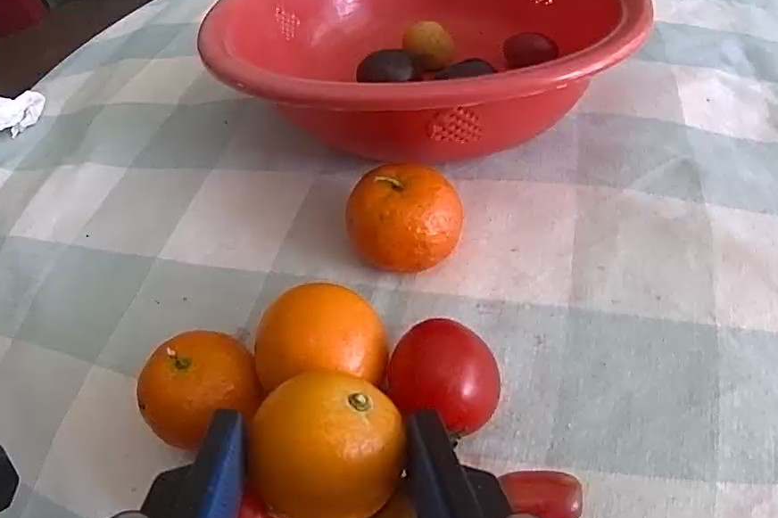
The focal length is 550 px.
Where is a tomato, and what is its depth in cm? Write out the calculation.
Pixel: (442, 365)
Edge pixels: (393, 352), (499, 395)
Apparent size = sqrt((499 - 393)**2 + (395 - 352)**2) = 114 px
Real size ~ 3.0 cm
Depth = focal length * real size / apparent size = 550 * 3.0 / 114 = 14.5 cm
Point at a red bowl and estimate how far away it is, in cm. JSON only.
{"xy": [288, 36], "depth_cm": 25.4}
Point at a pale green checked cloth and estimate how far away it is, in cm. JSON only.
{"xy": [749, 292], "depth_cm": 14.4}
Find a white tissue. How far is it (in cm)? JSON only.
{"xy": [20, 111], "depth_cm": 33.5}
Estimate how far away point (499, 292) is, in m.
0.171
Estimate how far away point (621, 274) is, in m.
0.162
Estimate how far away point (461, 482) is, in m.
0.086
